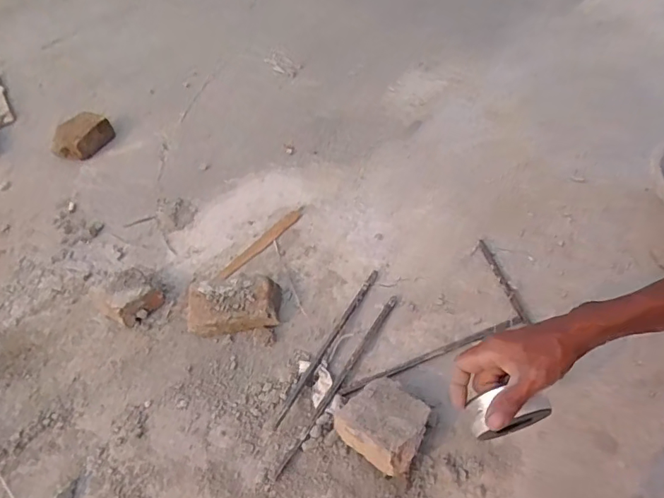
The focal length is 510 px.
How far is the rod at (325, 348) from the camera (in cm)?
79.9
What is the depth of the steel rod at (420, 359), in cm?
76.8
